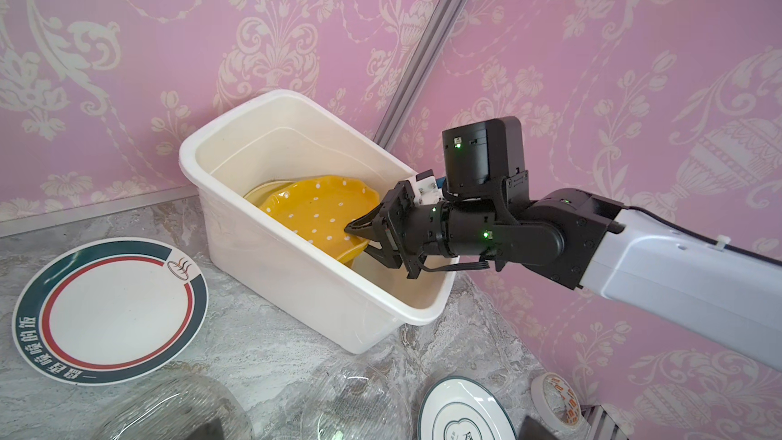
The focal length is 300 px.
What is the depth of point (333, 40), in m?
0.490
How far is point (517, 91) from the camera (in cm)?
54.8
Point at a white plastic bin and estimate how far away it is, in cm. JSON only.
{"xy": [278, 138], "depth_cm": 47.3}
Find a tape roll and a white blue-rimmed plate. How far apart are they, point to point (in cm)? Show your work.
Tape roll: pixel (552, 379), depth ≈ 58.3 cm
White blue-rimmed plate: pixel (109, 309), depth ≈ 37.1 cm
Gap across the image ≈ 68.5 cm
Depth gap = 58.3 − 37.1 = 21.2 cm
Straight-line distance = √(gap across the image² + depth gap²) = √(68.5² + 21.2²) = 71.7 cm
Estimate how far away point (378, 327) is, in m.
0.386
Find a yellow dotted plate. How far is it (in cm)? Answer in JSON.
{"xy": [317, 204], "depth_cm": 46.5}
